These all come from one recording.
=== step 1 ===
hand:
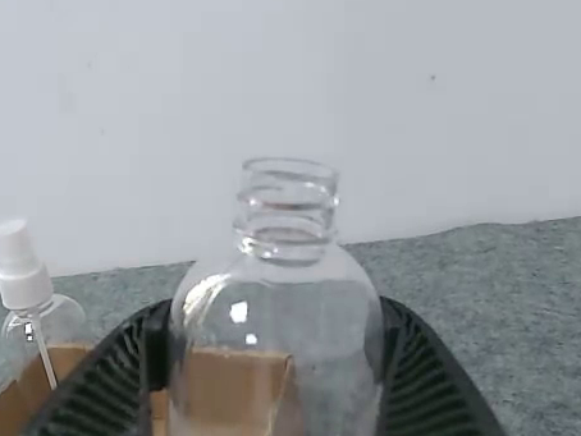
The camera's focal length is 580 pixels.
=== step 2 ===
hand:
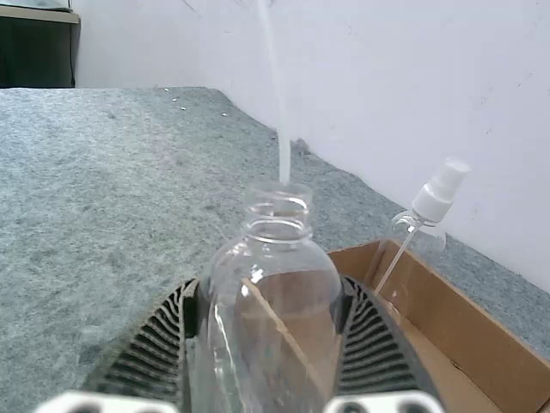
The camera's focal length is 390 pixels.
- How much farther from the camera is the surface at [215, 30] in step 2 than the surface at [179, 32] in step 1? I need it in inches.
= 11.9
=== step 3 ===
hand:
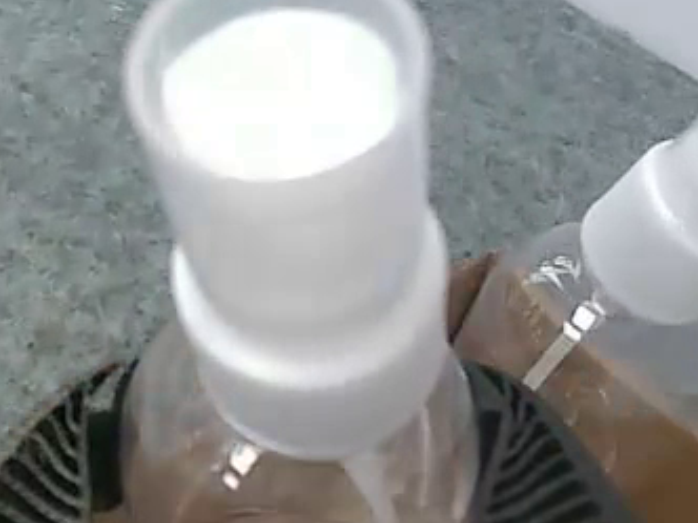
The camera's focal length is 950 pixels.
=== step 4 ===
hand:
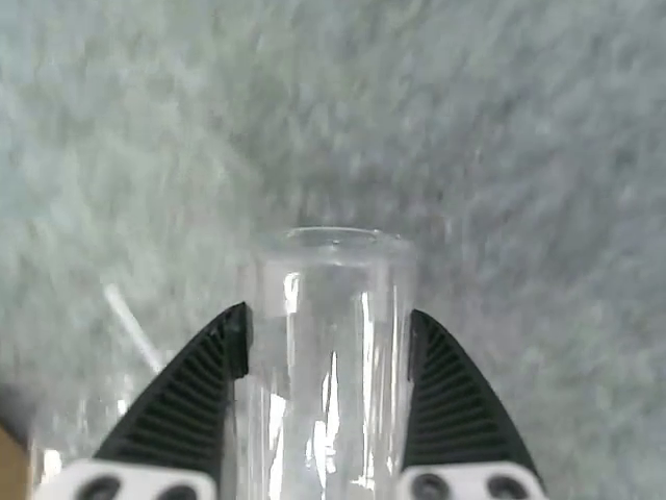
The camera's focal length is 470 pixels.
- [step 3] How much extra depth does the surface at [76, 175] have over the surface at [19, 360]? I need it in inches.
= 1.5
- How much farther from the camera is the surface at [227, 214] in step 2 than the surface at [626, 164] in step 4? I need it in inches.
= 12.9
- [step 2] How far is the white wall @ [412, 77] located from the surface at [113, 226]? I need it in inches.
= 16.7
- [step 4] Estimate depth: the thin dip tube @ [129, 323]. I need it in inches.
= 6.4
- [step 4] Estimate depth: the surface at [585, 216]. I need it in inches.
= 5.1
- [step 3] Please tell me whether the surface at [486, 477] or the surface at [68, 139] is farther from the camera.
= surface at [68, 139]
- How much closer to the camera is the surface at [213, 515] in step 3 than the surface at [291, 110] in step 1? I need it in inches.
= 16.3
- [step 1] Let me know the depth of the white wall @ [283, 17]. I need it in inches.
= 19.1
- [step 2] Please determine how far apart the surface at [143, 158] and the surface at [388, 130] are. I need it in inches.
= 13.8
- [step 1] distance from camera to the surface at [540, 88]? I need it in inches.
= 20.0
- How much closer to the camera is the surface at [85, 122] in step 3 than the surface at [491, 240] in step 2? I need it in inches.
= 9.3
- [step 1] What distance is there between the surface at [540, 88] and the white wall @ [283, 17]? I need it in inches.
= 9.3
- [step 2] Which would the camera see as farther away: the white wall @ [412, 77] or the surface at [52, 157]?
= white wall @ [412, 77]
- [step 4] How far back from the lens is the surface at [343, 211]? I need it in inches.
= 5.5
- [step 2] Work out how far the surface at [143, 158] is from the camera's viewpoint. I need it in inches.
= 19.9
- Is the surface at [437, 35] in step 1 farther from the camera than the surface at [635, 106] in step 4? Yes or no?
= Yes.
